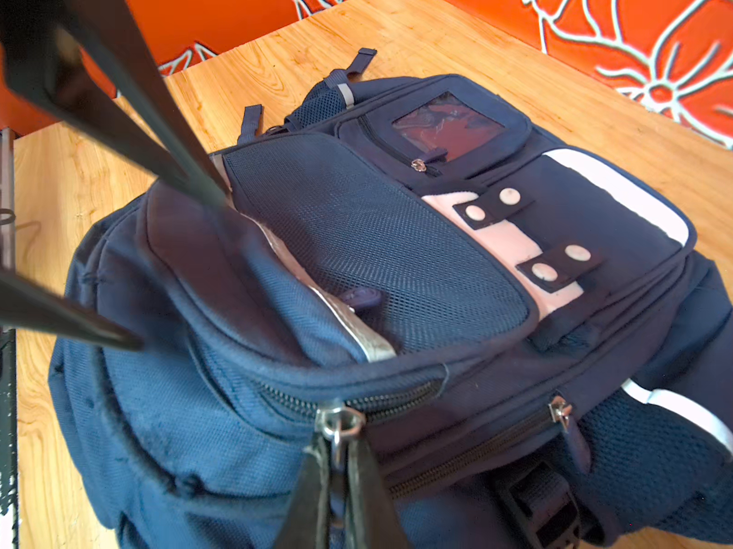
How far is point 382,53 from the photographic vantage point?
0.47 meters

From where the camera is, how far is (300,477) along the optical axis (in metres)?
0.07

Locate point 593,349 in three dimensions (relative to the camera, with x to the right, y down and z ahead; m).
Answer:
(0.121, 0.038, 0.178)

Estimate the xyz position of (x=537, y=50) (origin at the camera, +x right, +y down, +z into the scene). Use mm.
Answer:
(244, -305, 459)

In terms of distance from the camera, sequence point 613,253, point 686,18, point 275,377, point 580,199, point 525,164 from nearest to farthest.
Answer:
point 275,377 → point 613,253 → point 580,199 → point 525,164 → point 686,18

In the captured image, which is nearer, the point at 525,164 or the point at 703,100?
the point at 525,164

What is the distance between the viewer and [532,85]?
42.0 centimetres

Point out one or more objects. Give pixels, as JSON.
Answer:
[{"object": "zip teeth", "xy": [385, 399]}]

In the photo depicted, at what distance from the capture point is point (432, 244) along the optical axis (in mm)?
171

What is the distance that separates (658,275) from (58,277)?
51.6 cm

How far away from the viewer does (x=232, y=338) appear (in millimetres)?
110

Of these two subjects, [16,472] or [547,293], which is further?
[16,472]

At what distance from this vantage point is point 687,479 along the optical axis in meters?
0.16

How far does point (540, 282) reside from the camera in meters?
0.17

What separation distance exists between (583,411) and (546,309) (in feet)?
0.17

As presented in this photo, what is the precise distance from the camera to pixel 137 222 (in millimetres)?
148

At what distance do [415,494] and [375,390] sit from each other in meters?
0.05

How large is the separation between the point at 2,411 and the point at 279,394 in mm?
322
